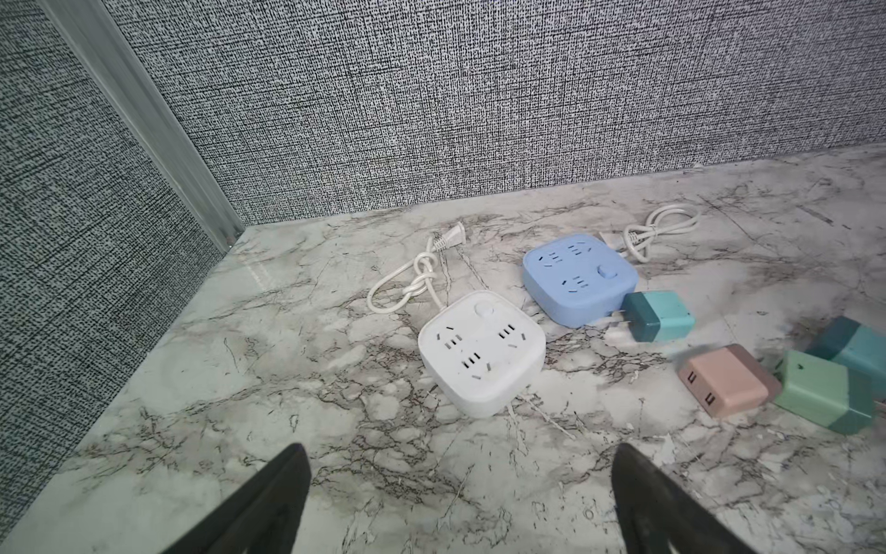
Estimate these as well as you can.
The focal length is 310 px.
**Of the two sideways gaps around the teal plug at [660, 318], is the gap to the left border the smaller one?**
no

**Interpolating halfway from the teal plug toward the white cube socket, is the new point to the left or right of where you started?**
left

